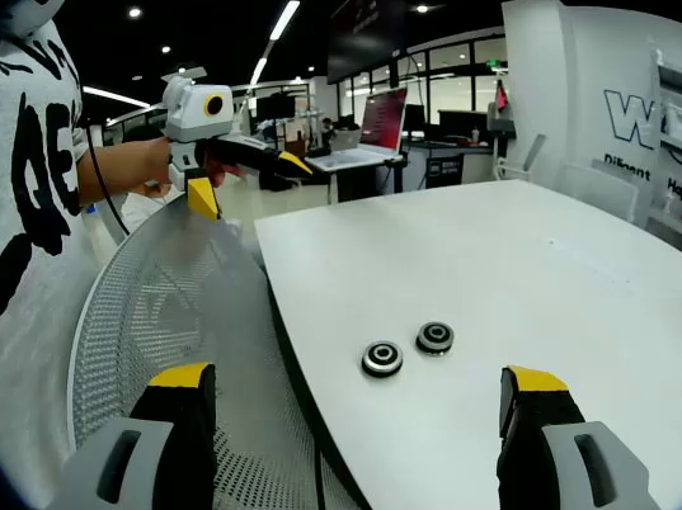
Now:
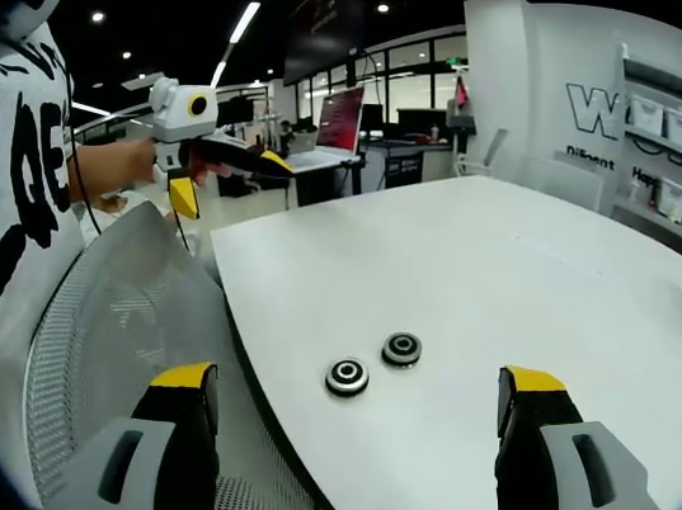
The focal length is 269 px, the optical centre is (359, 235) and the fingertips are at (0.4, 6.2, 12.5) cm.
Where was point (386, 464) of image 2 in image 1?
[417, 444]
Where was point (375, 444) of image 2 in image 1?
[406, 424]
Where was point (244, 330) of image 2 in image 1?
[286, 313]
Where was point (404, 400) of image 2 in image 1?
[436, 384]
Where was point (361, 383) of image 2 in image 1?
[396, 365]
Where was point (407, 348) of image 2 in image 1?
[440, 336]
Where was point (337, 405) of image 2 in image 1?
[371, 384]
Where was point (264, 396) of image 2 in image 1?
[301, 374]
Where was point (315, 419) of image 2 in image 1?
[350, 397]
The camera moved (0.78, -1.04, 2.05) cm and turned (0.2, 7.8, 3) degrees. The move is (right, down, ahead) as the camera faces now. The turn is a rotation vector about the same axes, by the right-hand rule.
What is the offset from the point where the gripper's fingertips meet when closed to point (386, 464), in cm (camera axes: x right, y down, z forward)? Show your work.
In image 1: (417, 444)
Lens distortion: too large to triangulate
Depth ~ 16.4 cm
Right of the camera ~ 2.3 cm
Down from the camera ~ 19.3 cm
From the fingertips = (right, down, depth) - fingertips = (2.3, 19.3, 16.4) - (0.4, 6.2, 12.5) = (1.9, 13.1, 3.9) cm
Between the fingers? no
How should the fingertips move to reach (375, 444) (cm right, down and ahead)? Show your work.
In image 1: (406, 424)
Lens distortion: too large to triangulate
Depth ~ 18.3 cm
Right of the camera ~ 1.4 cm
Down from the camera ~ 18.3 cm
From the fingertips = (right, down, depth) - fingertips = (1.4, 18.3, 18.3) - (0.4, 6.2, 12.5) = (1.0, 12.1, 5.8) cm
Between the fingers? no
